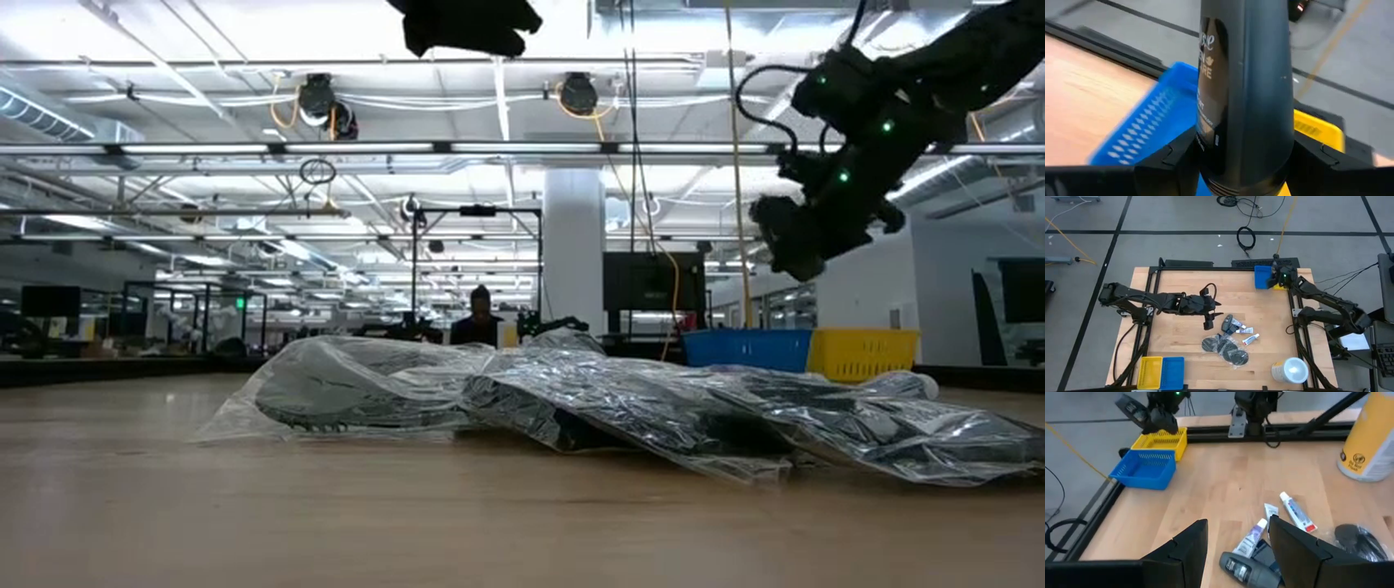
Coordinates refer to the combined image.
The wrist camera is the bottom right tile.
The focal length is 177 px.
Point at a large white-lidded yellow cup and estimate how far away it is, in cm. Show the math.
Pixel: (1367, 441)
Opposite edges: (1365, 403), (1365, 481)
Apparent size = 481 - 403 = 78 px
Physical size ~ 16.9 cm
Distance from the camera = focal length * physical size / apparent size = 177 * 16.9 / 78 = 38.3 cm
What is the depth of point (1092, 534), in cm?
41.7
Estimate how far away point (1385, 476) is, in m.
0.394
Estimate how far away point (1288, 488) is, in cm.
42.6
